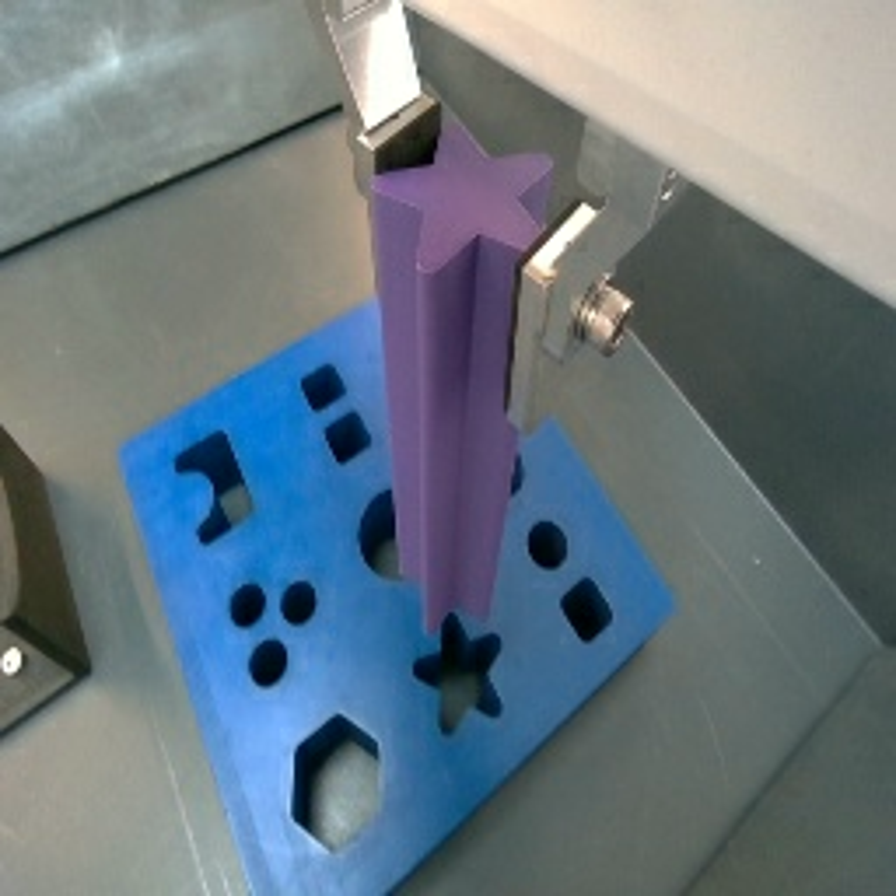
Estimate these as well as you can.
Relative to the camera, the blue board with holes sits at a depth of 11.7 inches.
